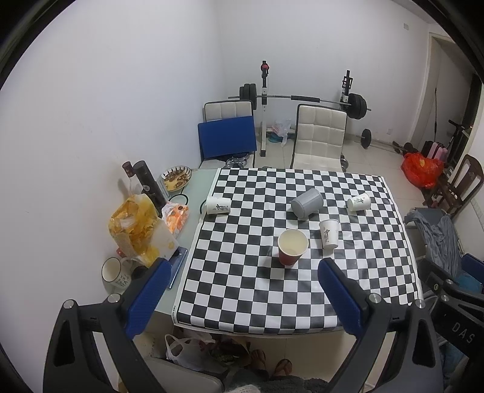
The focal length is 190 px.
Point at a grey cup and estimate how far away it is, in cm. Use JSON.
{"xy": [308, 202], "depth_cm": 64.4}
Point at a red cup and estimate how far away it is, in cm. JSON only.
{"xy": [293, 243], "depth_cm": 50.9}
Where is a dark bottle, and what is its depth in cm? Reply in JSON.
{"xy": [152, 189], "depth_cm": 63.9}
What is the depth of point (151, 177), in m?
0.622
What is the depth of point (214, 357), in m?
0.800
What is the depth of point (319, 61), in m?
1.654
